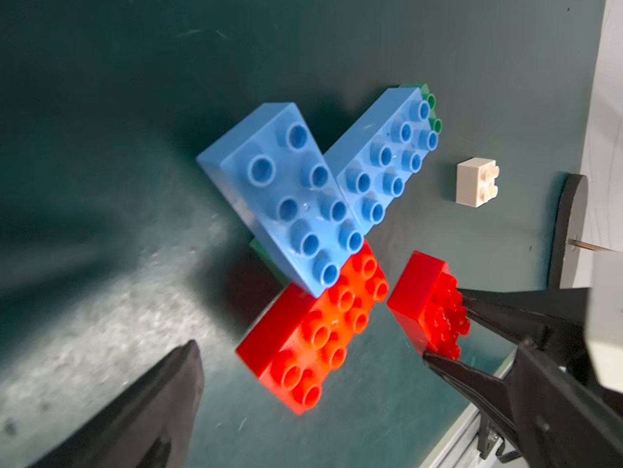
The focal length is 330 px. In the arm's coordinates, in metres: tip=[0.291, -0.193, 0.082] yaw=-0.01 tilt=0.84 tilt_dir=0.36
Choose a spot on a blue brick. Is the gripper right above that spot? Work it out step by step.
Blue brick: pixel (377, 154)
Where the gripper would land: (242, 285)
Gap right in the image ≈ 0.043 m
Gap up in the image ≈ 0.053 m
Image right, in the arm's axes = (cos(yaw), sin(yaw)) = (cos(-0.01), sin(-0.01)) = (1.000, -0.010)
Image up, in the arm's axes = (-sin(yaw), cos(yaw)) = (0.010, 1.000)
Move = gap right × image right + gap up × image up = 0.043 × (1.000, -0.010) + 0.053 × (0.010, 1.000) = (0.044, 0.053) m
New position = tip + move = (0.291, -0.193) + (0.044, 0.053) = (0.335, -0.140) m
Distance to move = √(0.044² + 0.053²) = 0.069 m
Lined up (within 0.02 m)? 0.069 ≥ 0.02, so no
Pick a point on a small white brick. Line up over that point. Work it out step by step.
Small white brick: pixel (477, 171)
Where the gripper would land: (242, 285)
Gap right in the image ≈ 0.188 m
Gap up in the image ≈ 0.028 m
Image right, in the arm's axes = (cos(yaw), sin(yaw)) = (cos(-0.01), sin(-0.01)) = (1.000, -0.010)
Image up, in the arm's axes = (-sin(yaw), cos(yaw)) = (0.010, 1.000)
Move = gap right × image right + gap up × image up = 0.188 × (1.000, -0.010) + 0.028 × (0.010, 1.000) = (0.188, 0.026) m
New position = tip + move = (0.291, -0.193) + (0.188, 0.026) = (0.479, -0.167) m
Distance to move = √(0.188² + 0.026²) = 0.190 m
Lined up before the move (within 0.02 m)? 0.190 ≥ 0.02, so no
